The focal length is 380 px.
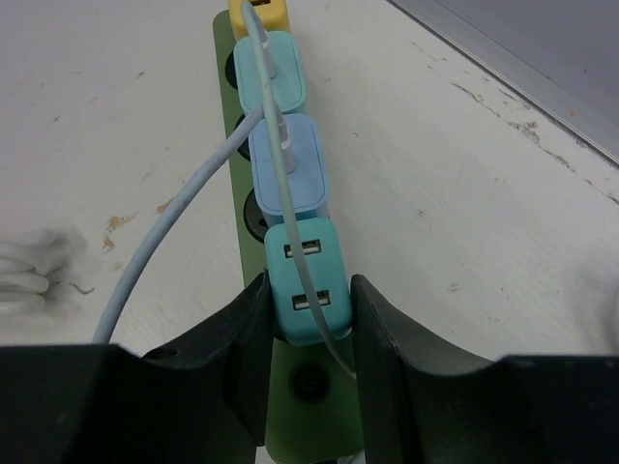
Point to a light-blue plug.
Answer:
(291, 169)

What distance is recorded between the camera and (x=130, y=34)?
0.872 ft

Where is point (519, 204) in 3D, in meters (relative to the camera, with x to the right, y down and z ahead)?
(0.111, -0.018, 0.207)

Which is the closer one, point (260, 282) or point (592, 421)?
point (592, 421)

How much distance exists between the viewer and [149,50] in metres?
0.260

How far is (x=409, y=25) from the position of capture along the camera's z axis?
0.250 metres

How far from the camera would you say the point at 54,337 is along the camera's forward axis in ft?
0.668

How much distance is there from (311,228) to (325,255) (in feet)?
0.035

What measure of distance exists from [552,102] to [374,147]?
112mm

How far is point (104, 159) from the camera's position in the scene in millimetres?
236

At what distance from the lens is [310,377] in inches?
6.32

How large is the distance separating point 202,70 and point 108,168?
0.088 meters

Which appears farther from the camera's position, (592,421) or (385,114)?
(385,114)

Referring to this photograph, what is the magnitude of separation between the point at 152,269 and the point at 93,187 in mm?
69

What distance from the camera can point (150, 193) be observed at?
22.6cm

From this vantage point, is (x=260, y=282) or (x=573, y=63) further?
(x=573, y=63)

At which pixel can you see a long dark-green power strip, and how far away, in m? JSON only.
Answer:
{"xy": [311, 425], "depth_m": 0.155}

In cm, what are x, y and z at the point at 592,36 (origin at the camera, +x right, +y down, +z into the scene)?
(15.4, -11.3, 21.1)

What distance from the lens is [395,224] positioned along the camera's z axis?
0.209 metres
